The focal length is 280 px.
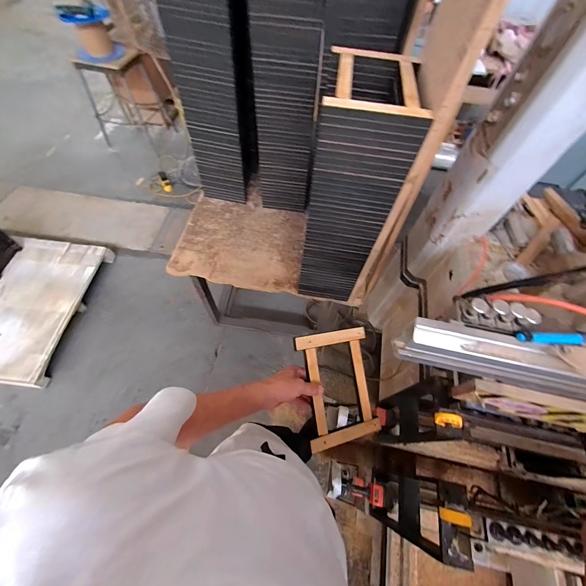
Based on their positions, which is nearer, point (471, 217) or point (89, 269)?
point (471, 217)

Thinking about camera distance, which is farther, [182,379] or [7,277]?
[7,277]

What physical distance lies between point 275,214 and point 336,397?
1057 millimetres

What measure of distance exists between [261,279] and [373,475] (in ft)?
2.582

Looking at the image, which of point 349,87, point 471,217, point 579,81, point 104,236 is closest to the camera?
point 349,87

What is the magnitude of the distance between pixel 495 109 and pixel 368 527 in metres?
1.639

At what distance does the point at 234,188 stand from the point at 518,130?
0.956m

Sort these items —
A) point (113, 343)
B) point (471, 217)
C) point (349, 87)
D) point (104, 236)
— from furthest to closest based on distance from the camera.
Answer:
1. point (104, 236)
2. point (113, 343)
3. point (471, 217)
4. point (349, 87)

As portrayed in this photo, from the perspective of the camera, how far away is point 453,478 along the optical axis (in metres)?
1.401

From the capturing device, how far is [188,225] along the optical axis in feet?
3.798

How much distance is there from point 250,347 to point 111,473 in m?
1.562

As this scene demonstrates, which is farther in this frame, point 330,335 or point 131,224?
point 131,224

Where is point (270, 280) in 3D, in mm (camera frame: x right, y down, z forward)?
(-85, -46, 1052)

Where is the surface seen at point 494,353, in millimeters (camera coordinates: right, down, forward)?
(256, 78, 354)

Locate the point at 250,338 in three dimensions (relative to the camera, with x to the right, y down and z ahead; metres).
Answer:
(-0.265, 0.288, 1.750)

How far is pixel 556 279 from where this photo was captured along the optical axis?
0.427m

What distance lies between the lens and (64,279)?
5.937ft

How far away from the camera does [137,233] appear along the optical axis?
2.103 m

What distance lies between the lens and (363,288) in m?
0.952

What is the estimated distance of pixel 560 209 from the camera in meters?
0.953

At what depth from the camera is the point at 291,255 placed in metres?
1.120

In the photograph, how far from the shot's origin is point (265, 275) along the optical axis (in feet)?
3.491

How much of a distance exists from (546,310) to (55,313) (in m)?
2.174
